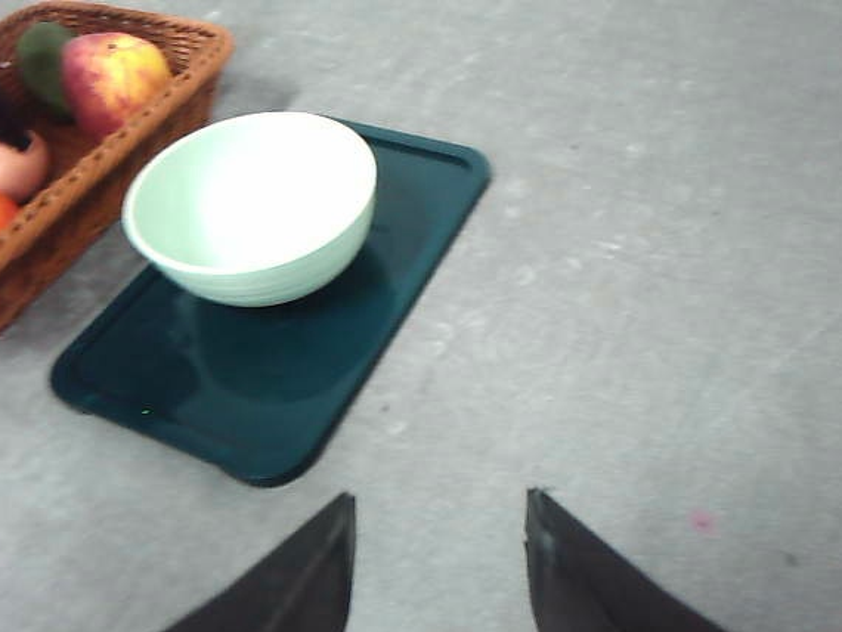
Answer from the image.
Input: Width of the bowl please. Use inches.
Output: 5.3
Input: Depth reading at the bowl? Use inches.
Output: 16.3
